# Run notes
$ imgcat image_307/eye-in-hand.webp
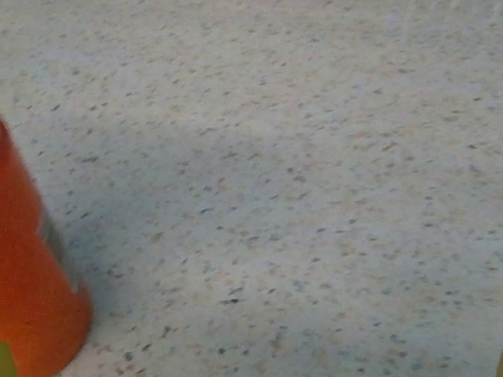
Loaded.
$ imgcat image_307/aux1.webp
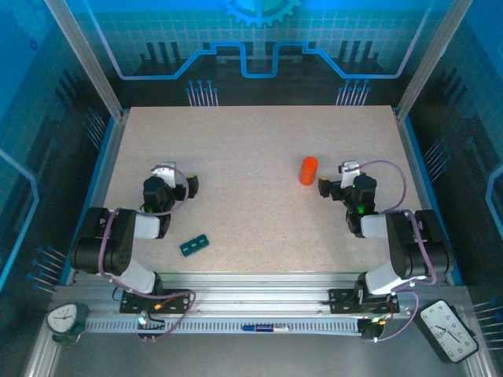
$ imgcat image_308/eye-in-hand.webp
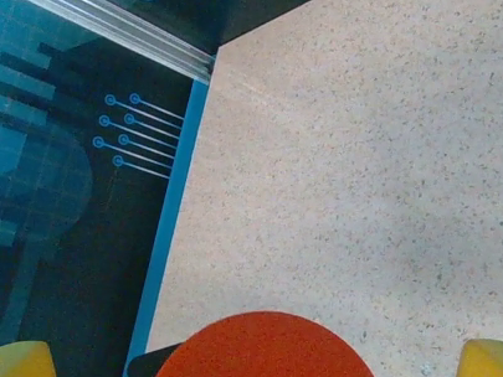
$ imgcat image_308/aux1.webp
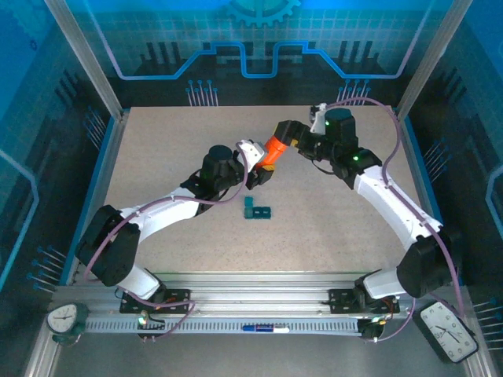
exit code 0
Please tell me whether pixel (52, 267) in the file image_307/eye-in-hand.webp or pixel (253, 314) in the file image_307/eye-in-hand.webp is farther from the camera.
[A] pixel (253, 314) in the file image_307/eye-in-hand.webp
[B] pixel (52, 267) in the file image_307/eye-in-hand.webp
[A]

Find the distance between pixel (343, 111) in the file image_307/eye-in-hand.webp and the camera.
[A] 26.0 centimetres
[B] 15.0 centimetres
[A]

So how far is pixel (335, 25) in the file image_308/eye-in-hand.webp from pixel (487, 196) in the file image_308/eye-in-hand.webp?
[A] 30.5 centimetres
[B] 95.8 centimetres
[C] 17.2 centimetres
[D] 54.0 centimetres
[A]

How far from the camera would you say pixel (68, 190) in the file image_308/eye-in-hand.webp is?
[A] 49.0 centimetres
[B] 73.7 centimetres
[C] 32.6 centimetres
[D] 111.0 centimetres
[B]

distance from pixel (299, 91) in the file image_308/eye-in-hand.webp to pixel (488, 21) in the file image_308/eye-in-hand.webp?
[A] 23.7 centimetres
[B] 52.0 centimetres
[A]

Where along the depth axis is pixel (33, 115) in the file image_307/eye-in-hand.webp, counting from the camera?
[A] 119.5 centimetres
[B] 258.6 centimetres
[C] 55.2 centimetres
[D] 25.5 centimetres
[D]

